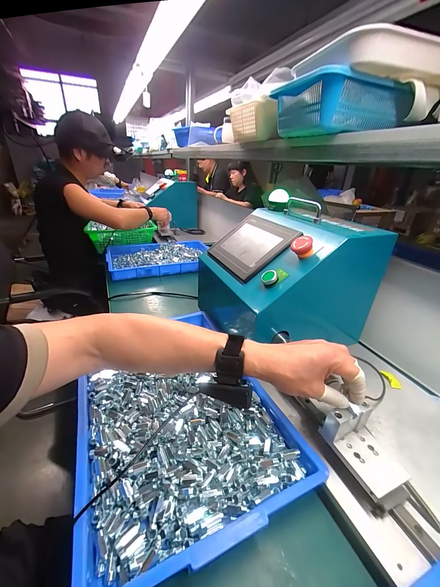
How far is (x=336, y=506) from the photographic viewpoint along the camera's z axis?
0.31 metres

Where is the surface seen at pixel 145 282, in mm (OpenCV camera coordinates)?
(-271, -40, 918)

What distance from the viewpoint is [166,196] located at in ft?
4.76

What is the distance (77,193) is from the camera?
93.7cm

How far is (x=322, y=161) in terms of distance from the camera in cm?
56.8

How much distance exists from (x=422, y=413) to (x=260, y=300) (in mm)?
330

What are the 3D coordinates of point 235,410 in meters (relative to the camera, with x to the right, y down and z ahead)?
(0.027, 0.195, 0.420)

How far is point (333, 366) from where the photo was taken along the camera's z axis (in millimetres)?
308

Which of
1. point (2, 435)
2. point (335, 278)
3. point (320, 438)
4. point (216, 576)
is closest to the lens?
point (216, 576)

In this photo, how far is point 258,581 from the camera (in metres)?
0.26

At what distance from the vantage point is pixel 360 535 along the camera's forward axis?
0.29 m

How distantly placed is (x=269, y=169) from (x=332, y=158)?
5.974 feet

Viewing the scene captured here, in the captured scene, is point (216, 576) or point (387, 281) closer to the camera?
point (216, 576)

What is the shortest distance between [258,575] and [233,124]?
1031 millimetres

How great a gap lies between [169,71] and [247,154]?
1.35 metres

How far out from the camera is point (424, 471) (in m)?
0.34

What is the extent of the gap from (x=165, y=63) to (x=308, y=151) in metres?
1.68

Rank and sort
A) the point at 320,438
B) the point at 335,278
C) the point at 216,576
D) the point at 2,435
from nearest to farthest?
the point at 216,576 < the point at 320,438 < the point at 335,278 < the point at 2,435

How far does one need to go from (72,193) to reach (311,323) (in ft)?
3.10

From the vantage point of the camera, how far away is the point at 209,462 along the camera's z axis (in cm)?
34.6

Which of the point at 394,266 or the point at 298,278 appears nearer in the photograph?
the point at 298,278

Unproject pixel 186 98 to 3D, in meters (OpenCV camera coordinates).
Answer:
(-0.268, -1.553, 2.011)
